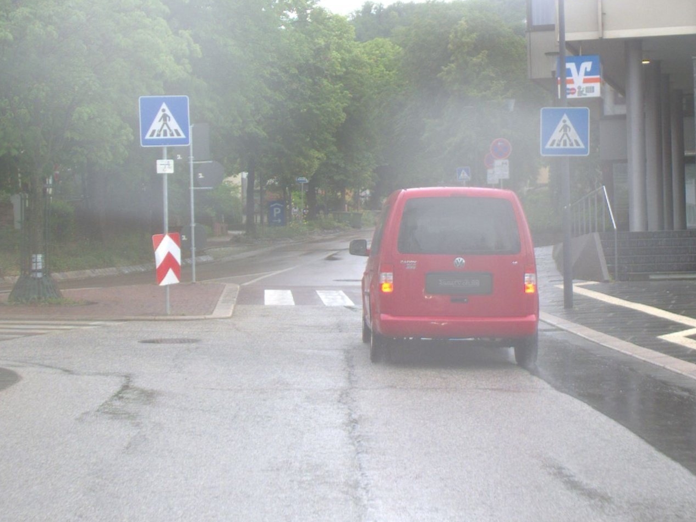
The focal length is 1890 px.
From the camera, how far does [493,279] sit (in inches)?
728

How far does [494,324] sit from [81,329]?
8612mm

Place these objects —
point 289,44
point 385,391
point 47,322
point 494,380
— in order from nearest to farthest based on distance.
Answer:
point 385,391
point 494,380
point 47,322
point 289,44

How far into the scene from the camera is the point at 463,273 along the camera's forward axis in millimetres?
18591

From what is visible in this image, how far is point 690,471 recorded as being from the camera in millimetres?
11490

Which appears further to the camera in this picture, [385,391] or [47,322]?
[47,322]

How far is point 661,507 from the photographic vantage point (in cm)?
1014

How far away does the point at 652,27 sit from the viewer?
46.6 meters

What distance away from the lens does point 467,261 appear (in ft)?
61.0

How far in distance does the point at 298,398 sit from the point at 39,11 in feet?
47.1

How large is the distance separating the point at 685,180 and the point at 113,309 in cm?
3073

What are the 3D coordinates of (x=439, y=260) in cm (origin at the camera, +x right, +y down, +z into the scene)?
(90, -1, 1858)

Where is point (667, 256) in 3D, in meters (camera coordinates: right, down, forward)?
(6.10, -0.09, 36.24)

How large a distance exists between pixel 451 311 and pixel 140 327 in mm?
7780

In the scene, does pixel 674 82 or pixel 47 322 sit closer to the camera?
pixel 47 322

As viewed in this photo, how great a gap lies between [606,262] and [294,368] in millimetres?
18865

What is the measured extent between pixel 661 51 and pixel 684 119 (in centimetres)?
640

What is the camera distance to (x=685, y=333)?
2317 cm

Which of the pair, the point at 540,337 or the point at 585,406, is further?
the point at 540,337

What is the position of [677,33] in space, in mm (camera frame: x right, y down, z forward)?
(8057, -5540, 46396)

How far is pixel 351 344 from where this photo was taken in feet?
73.8

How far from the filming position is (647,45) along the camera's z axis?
158 feet

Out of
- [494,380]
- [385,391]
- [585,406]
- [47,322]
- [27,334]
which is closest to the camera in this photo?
[585,406]
